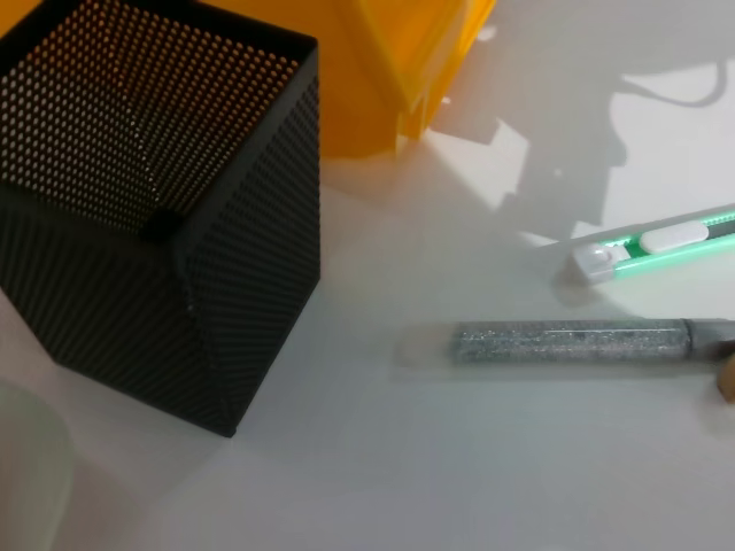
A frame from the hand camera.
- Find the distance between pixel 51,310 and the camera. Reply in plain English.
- About 20.1 centimeters.
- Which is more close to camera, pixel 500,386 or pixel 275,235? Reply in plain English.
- The closer one is pixel 275,235.
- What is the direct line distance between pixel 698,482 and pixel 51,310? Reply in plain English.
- About 20.7 centimeters.
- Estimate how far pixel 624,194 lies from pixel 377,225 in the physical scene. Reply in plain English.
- Best guess: 10.4 centimeters.
